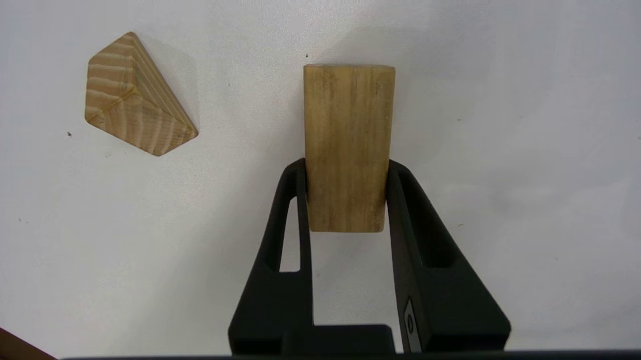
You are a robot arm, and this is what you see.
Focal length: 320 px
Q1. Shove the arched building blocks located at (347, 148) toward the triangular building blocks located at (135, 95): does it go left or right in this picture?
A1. left

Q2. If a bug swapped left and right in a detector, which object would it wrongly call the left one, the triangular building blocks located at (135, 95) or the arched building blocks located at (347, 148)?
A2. the arched building blocks

